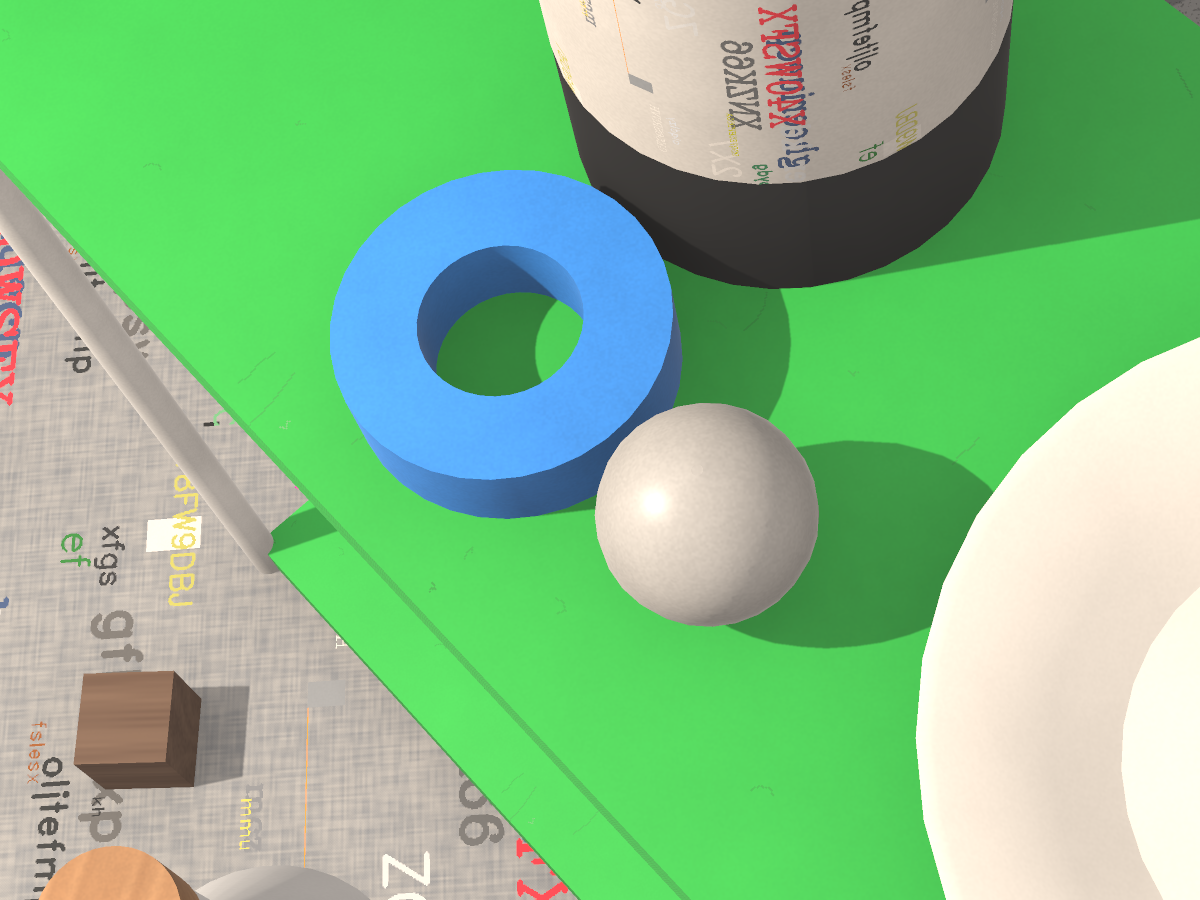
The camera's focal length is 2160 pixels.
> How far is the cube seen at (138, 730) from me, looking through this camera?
Roughly 0.722 m.
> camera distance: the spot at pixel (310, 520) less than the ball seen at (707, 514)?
No.
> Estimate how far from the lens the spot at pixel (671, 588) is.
Roughly 0.371 m.
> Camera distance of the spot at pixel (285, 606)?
Roughly 0.769 m.
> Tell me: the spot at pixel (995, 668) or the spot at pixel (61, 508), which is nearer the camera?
The spot at pixel (995, 668).
